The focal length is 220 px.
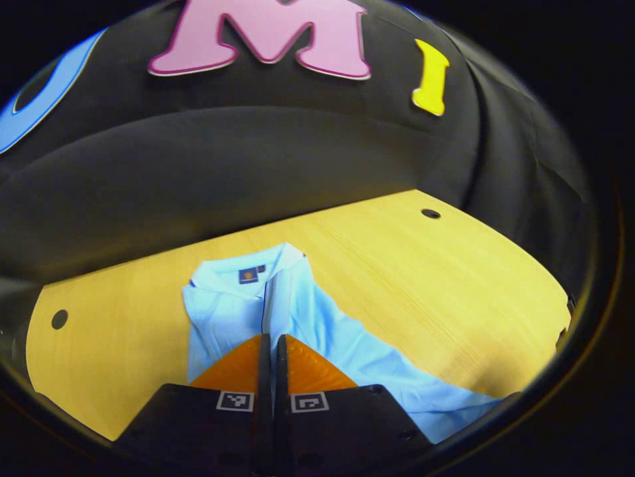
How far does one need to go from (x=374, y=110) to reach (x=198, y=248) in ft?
1.418

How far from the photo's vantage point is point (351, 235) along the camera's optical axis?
14.86 inches

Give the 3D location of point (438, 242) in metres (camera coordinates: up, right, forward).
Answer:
(-0.007, 0.245, 0.374)

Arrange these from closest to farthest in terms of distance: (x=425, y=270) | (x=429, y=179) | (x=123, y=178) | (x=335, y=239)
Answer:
(x=123, y=178), (x=425, y=270), (x=335, y=239), (x=429, y=179)

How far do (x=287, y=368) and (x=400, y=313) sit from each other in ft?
0.624

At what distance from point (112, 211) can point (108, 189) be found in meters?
0.044

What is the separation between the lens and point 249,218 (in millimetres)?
344

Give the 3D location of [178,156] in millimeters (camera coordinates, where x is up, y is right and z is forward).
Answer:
(121, -170, 207)

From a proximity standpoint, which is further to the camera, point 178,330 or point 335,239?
point 335,239

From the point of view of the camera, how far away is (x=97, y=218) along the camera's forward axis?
178 mm

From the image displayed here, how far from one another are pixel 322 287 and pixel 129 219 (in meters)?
0.305

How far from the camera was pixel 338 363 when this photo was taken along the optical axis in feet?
0.564

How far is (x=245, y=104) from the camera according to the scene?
209 millimetres

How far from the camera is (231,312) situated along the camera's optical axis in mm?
233

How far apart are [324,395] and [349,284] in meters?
0.219

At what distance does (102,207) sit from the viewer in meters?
0.175

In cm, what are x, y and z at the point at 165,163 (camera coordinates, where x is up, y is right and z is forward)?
(11.1, -18.6, 20.2)

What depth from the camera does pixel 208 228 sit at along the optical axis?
0.321 m

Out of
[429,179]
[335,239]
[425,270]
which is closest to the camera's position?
[425,270]

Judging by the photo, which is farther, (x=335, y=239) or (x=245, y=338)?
(x=335, y=239)

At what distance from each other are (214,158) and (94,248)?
272 mm

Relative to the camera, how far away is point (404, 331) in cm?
21.6
